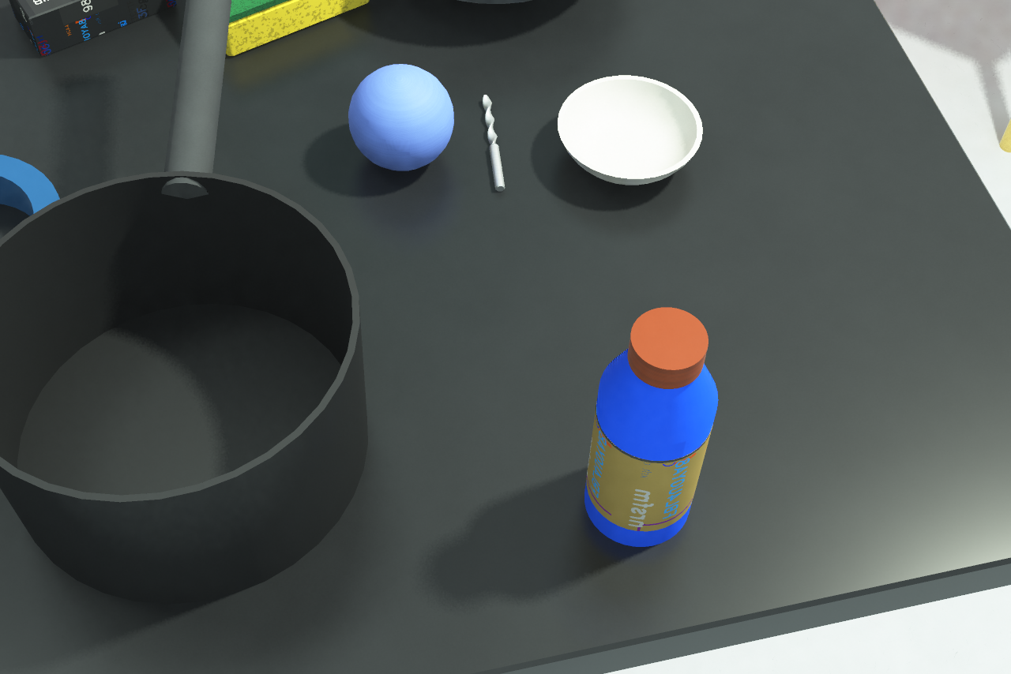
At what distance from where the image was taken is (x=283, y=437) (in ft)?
2.06

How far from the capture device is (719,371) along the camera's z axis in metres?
0.66

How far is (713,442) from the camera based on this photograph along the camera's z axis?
63.6 cm

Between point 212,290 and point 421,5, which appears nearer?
point 212,290

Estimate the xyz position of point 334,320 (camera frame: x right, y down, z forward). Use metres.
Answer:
(-0.080, -0.008, 0.628)

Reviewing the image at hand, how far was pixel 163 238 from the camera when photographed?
0.63 m

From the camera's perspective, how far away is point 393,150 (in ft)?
2.30

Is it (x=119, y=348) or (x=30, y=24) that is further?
(x=30, y=24)

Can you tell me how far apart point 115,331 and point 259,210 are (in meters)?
0.11

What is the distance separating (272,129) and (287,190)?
0.158ft

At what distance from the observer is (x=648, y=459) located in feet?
1.78

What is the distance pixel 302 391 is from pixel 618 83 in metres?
0.26

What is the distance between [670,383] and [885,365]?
0.644ft

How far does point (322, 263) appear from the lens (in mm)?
602

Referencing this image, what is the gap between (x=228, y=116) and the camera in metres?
0.76

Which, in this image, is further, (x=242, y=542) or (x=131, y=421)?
(x=131, y=421)

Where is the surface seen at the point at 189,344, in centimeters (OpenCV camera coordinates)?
(-15.6, 0.4, 65.8)
